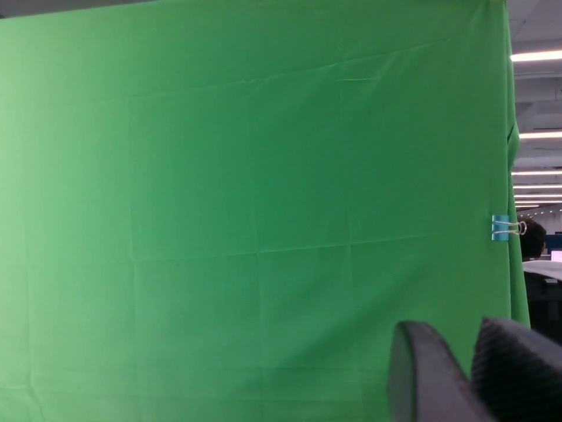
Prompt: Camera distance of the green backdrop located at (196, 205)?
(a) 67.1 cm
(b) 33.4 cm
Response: (a) 67.1 cm

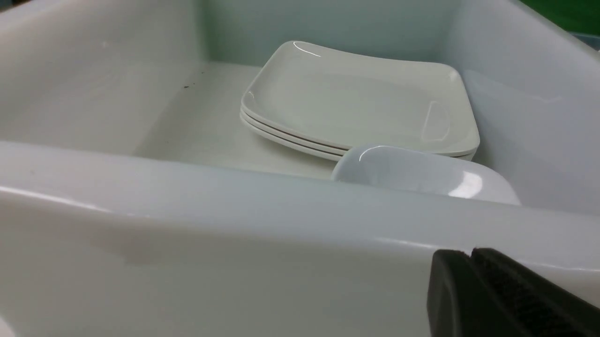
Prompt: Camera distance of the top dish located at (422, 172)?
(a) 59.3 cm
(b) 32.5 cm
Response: (b) 32.5 cm

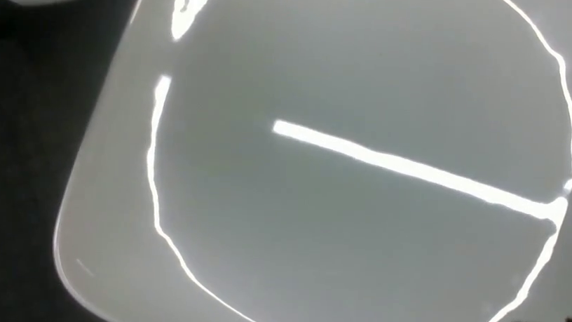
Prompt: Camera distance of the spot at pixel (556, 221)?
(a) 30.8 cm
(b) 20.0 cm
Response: (a) 30.8 cm

